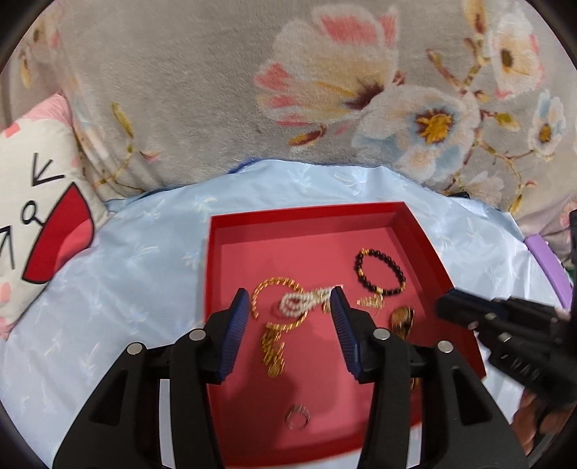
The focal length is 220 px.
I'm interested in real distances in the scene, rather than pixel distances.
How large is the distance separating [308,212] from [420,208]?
18.3cm

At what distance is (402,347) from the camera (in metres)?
0.065

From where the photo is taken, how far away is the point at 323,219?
263mm

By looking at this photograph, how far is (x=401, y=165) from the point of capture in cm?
31.7

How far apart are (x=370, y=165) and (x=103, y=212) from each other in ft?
1.596

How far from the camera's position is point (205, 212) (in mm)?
310

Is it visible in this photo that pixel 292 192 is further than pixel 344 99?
Yes

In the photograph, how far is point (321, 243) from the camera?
0.272 metres

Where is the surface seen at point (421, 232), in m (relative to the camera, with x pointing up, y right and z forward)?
(0.002, 0.159, 0.232)

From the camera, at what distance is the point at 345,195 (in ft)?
1.043

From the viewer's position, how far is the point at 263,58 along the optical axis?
0.658ft

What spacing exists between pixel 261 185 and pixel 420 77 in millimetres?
279

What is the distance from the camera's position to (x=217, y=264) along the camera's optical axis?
23.0 centimetres

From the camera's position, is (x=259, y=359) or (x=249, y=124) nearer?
(x=259, y=359)

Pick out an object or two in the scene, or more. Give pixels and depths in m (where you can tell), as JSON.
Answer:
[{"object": "gold chain bracelet", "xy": [277, 303]}, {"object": "red tray", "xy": [425, 245], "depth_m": 0.225}, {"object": "dark bead bracelet", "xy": [378, 270]}, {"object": "pale blue cloth", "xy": [145, 274], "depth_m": 0.234}, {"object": "pearl bracelet", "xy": [304, 300]}, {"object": "silver ring", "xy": [297, 421]}]

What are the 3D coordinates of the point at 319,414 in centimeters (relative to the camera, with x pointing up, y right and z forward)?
(-15.9, 2.7, 14.6)

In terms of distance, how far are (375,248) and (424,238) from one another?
66mm

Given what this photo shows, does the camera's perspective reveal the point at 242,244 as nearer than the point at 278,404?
No
